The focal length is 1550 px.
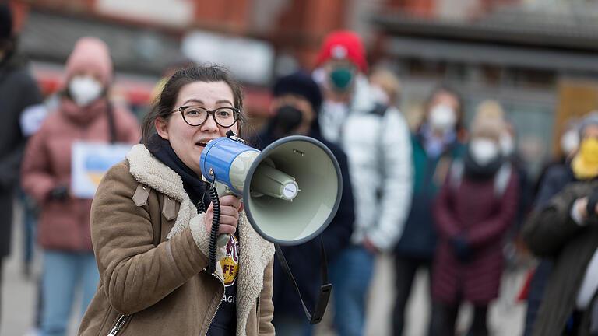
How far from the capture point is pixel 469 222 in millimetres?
12125

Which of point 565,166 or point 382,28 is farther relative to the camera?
point 382,28

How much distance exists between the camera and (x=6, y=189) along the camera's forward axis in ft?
31.5

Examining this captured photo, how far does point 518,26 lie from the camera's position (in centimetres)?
3159

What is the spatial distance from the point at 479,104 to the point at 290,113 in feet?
74.8

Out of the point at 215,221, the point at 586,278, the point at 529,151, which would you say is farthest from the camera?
the point at 529,151

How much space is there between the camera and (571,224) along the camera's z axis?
8.09 meters

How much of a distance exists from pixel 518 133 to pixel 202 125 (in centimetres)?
2589

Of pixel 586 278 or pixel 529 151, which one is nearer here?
pixel 586 278

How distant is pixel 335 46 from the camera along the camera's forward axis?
1113 centimetres

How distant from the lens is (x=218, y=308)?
4.69 m

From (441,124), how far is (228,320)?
9.07m

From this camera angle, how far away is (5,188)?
9578 millimetres

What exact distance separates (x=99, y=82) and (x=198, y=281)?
5.76m

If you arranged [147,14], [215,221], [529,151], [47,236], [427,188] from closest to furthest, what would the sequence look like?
[215,221] < [47,236] < [427,188] < [529,151] < [147,14]

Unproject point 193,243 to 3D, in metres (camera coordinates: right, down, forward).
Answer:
(-0.29, 0.21, 4.26)

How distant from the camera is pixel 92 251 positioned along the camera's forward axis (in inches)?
370

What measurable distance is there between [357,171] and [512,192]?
2.27 m

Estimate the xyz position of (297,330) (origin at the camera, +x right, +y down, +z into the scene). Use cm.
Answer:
(-1, 89, 845)

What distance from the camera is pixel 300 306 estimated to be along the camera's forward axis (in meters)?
8.34

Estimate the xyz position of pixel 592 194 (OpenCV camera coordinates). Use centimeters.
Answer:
(148, 13, 777)

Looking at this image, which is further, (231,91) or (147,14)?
(147,14)

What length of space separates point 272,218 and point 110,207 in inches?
19.3
